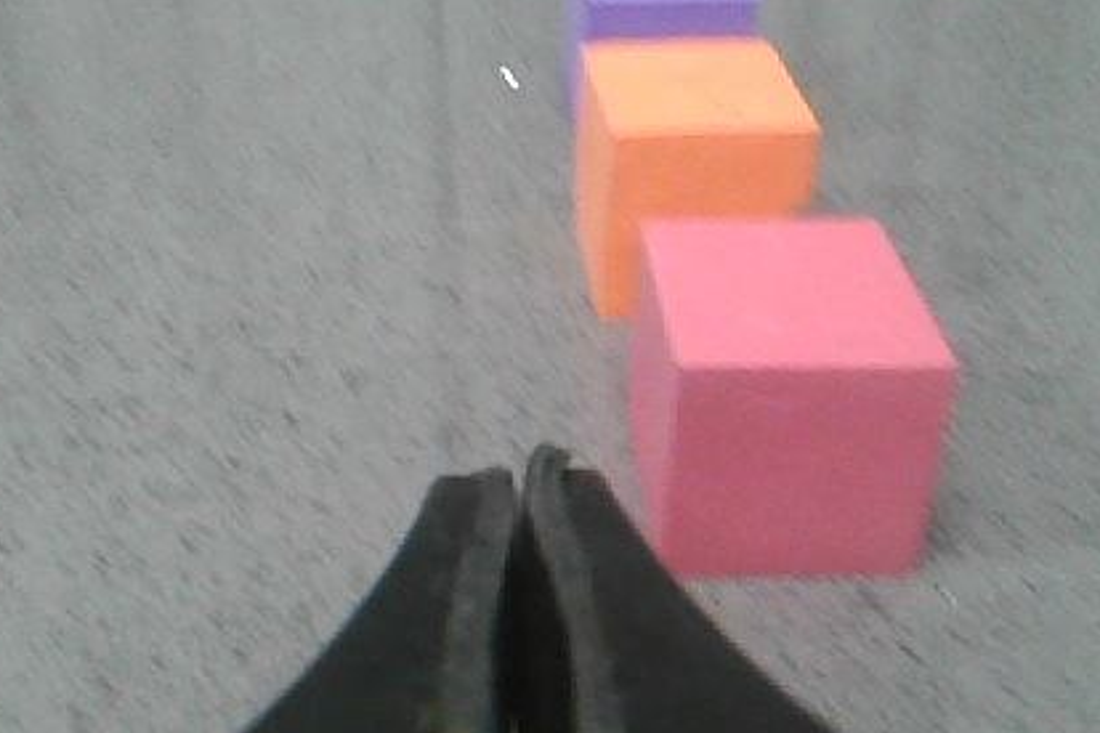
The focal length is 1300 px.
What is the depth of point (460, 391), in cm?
36.1
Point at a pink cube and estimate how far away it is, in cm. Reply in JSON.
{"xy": [793, 362], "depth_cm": 27.3}
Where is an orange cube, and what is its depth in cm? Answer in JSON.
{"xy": [700, 128], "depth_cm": 36.0}
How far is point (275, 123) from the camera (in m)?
0.499
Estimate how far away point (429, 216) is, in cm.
44.1
